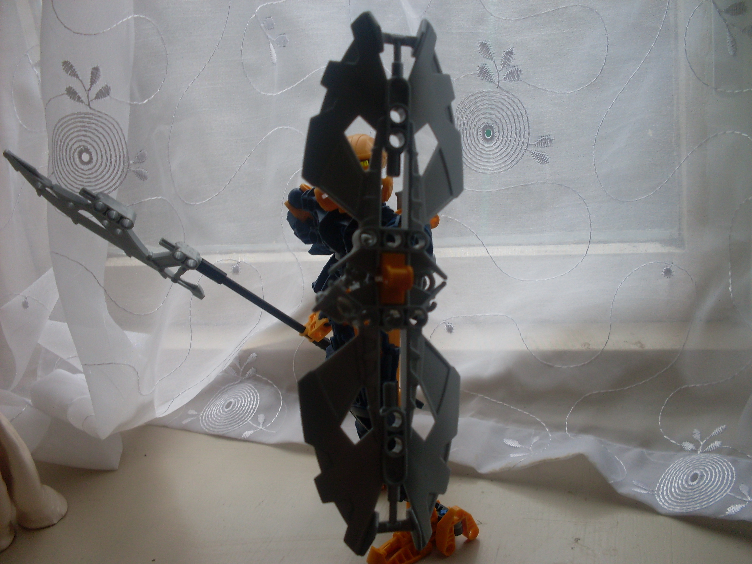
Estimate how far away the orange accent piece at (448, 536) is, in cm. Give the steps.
Endpoints: (436, 545), (474, 519)
Physical size: about 2.6 cm
Apparent size = sqrt((474 - 436)^2 + (545 - 519)^2) = 46 px
Focal length: about 830 px
Distance from the camera = focal length * physical size / apparent size = 830 * 2.6 / 46 = 46.9 cm
